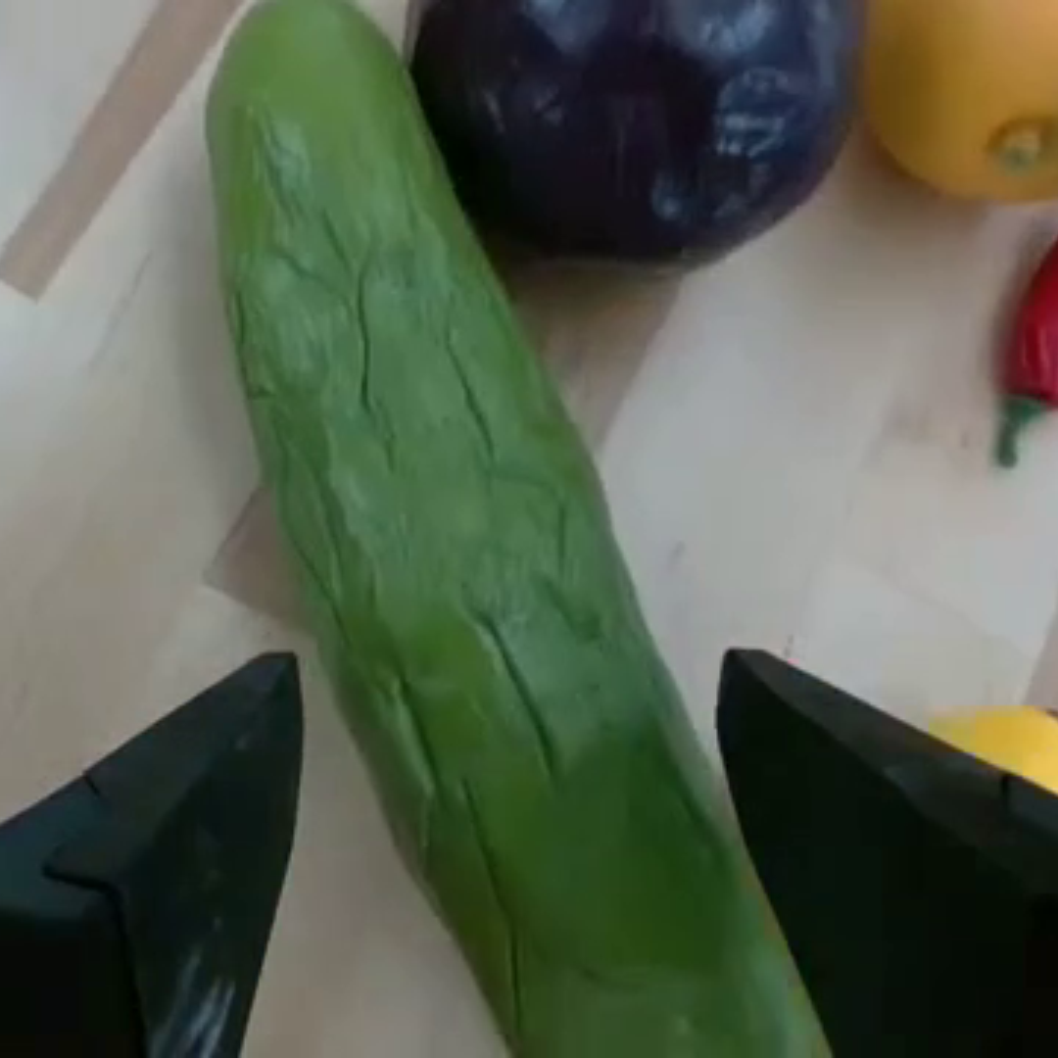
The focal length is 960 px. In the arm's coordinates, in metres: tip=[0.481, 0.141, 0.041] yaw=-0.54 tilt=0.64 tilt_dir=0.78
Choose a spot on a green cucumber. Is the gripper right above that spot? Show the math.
Green cucumber: at (456, 589)
Going straight down, the gripper lands at: (509, 699)
Error right in the image ~ -0.005 m
Error up in the image ~ 0.013 m
Image right, in the arm's axes = (cos(yaw), sin(yaw)) = (cos(-0.54), sin(-0.54)) = (0.858, -0.514)
Image up, in the arm's axes = (-sin(yaw), cos(yaw)) = (0.514, 0.858)
Move = error right * image right + error up * image up = -0.005 * (0.858, -0.514) + 0.013 * (0.514, 0.858) = (0.002, 0.014) m
Target = tip + move = (0.481, 0.141) + (0.002, 0.014) = (0.483, 0.155) m
Length of the move = sqrt(0.002**2 + 0.014**2) = 0.014 m
Lined up (within 0.02 m)? 0.014 < 0.02, so yes
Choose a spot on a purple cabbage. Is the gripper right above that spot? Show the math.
Purple cabbage: at (639, 110)
Going straight down, the gripper lands at: (509, 699)
Error right in the image ~ 0.017 m
Error up in the image ~ 0.075 m
Image right, in the arm's axes = (cos(yaw), sin(yaw)) = (cos(-0.54), sin(-0.54)) = (0.858, -0.514)
Image up, in the arm's axes = (-sin(yaw), cos(yaw)) = (0.514, 0.858)
Move = error right * image right + error up * image up = 0.017 * (0.858, -0.514) + 0.075 * (0.514, 0.858) = (0.053, 0.056) m
Target = tip + move = (0.481, 0.141) + (0.053, 0.056) = (0.534, 0.197) m
Length of the move = sqrt(0.053**2 + 0.056**2) = 0.077 m
Lined up (within 0.02 m)? 0.077 >= 0.02, so no
